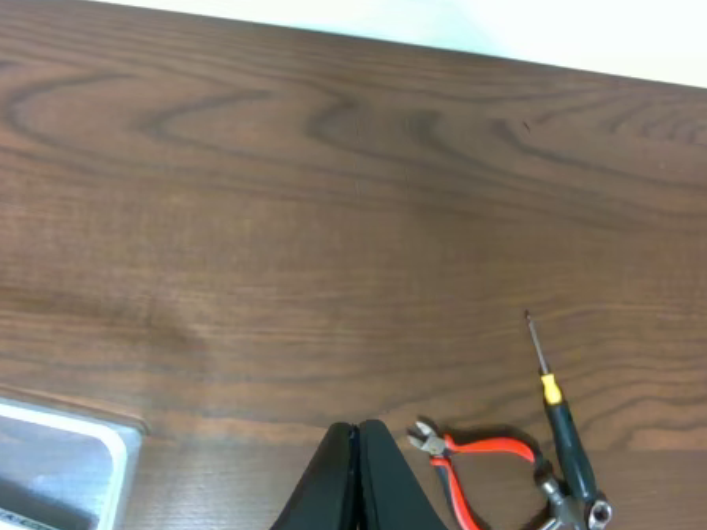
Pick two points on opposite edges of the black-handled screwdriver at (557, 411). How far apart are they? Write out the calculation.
True size ≈ 15.4 cm
Edges: (525, 315), (588, 503)
Size in the image = sqrt((588 - 525)^2 + (503 - 315)^2) = 198 px
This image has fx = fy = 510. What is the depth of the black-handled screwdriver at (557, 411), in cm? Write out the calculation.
Depth = focal length * true size / size in the image = 510 * 15.4 / 198 = 39.7 cm
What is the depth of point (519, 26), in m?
0.44
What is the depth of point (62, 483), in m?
0.35
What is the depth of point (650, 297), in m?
0.46
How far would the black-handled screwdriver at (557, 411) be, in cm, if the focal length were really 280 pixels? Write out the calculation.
Depth = focal length * true size / size in the image = 280 * 15.4 / 198 = 21.8 cm
